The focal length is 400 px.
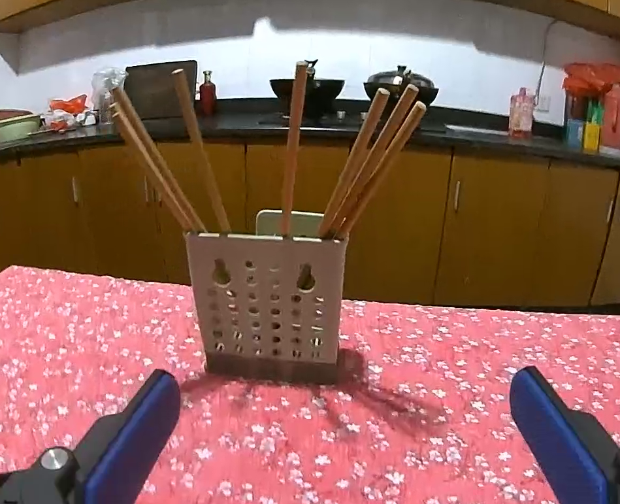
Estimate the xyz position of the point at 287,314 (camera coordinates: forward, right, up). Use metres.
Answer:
(0.336, -0.019, -0.053)

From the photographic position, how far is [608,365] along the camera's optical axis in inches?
14.33

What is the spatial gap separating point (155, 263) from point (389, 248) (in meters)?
0.972

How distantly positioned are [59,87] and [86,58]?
25.2 cm

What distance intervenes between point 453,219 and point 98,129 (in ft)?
5.338

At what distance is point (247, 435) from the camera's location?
0.297 metres

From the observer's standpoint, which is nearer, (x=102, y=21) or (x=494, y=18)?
(x=494, y=18)

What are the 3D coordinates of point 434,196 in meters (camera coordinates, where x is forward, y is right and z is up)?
(1.447, 0.465, 0.211)

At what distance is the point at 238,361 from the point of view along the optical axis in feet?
1.193

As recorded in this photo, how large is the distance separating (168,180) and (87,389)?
21.7 centimetres

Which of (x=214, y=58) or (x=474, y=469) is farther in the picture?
(x=214, y=58)

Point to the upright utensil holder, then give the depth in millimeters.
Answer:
(270, 308), 336 millimeters

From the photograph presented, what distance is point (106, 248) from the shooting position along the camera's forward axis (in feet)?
5.320

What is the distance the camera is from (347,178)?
0.268 m

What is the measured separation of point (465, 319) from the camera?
1.539 ft

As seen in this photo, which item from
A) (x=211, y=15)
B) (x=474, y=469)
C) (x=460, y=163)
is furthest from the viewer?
(x=211, y=15)

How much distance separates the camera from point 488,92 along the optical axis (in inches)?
70.26

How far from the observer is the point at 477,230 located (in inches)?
58.35
